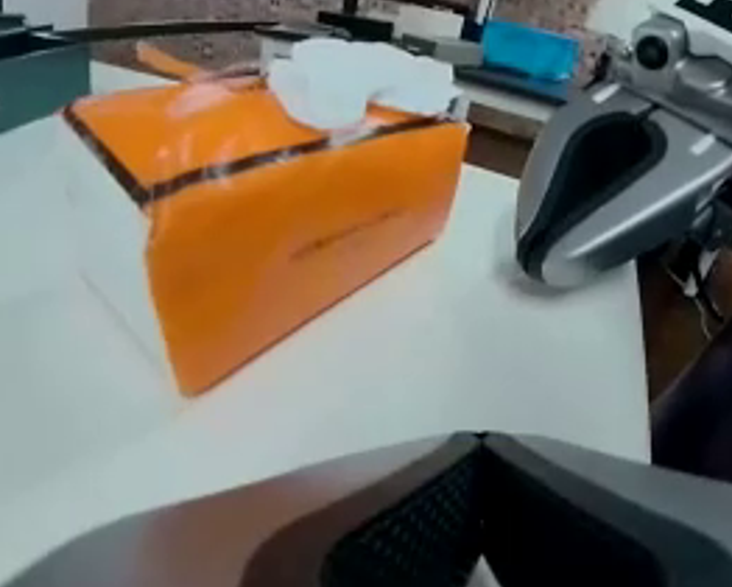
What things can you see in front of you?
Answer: An orange pack of tissues, another grey gripper, and a blue box-like object in the background.
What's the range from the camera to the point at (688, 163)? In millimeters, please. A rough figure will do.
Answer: 133 millimetres
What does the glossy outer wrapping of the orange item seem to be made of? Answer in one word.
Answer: Plastic
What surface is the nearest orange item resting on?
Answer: A white tabletop
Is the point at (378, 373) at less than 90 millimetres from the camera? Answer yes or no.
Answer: No
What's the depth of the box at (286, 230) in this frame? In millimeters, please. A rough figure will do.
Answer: 146 millimetres
